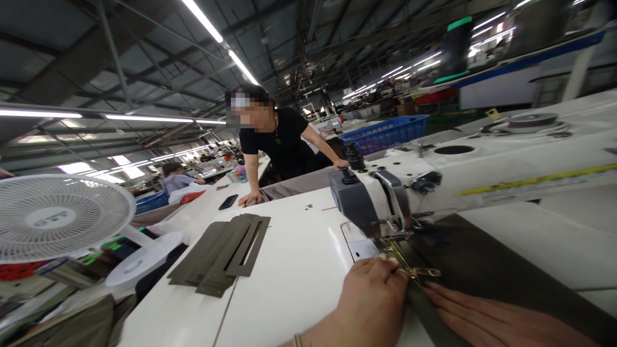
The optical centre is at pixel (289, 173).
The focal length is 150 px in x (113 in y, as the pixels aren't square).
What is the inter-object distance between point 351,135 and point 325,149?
0.965 meters

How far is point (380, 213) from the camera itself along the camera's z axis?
0.176 meters

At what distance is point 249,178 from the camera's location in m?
0.879

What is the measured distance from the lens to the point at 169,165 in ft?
6.434

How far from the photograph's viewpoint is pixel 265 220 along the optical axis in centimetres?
48.9

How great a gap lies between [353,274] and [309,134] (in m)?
0.786

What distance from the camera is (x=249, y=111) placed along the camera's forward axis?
67.8 cm

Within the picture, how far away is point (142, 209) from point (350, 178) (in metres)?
3.241

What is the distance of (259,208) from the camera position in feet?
1.997

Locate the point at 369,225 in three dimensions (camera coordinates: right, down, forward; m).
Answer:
(0.101, 0.087, 0.190)

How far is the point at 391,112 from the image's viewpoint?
5238mm

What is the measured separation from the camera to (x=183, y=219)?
899mm

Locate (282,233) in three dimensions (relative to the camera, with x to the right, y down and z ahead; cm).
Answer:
(-2.2, 25.7, 48.4)

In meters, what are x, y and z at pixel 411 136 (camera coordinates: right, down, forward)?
(1.099, -0.443, 1.349)

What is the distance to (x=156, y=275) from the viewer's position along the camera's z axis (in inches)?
18.29

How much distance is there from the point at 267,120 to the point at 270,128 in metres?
0.050
